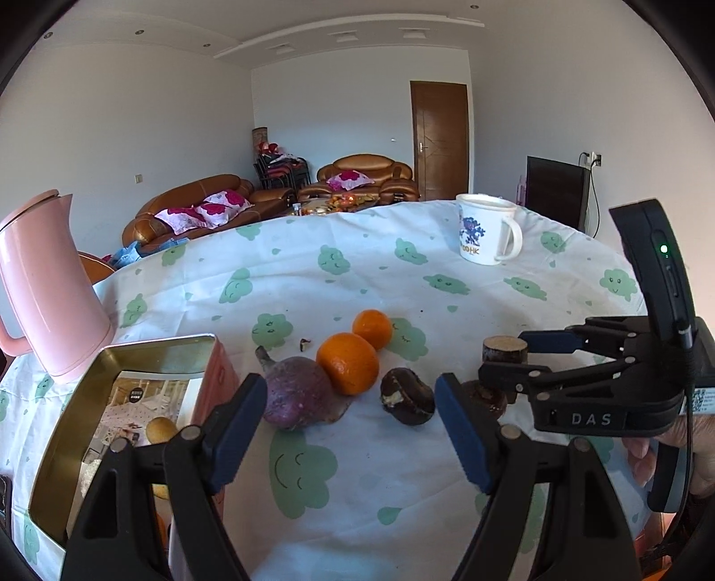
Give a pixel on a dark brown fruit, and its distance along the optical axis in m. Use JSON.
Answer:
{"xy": [407, 396], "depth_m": 0.155}

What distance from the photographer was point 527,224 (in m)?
0.427

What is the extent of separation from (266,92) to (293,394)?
4996mm

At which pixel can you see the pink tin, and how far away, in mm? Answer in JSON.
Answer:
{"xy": [134, 358], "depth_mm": 200}

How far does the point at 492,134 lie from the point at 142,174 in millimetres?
4083

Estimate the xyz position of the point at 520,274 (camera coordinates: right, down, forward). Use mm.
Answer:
(253, -47, 346)

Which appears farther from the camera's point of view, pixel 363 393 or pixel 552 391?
pixel 363 393

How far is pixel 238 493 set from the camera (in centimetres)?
13.1

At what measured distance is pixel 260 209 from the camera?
277.0 cm

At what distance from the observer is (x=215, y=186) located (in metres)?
2.750

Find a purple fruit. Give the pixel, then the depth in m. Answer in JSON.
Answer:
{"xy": [295, 396], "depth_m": 0.152}

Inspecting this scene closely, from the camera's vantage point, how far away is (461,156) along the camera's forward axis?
11.542ft

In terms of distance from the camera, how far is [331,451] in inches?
6.28

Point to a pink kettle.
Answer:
(49, 286)

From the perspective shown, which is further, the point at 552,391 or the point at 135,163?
the point at 135,163

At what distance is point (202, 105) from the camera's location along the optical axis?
2.472m

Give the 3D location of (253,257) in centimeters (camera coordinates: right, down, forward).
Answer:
(-14.3, -7.1, 38.4)

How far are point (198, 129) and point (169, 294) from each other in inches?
139.49

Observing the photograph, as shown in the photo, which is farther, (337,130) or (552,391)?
(337,130)

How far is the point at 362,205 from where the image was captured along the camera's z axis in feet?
7.078

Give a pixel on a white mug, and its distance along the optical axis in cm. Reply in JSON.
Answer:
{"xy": [485, 235], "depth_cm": 35.2}

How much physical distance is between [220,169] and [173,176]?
890mm
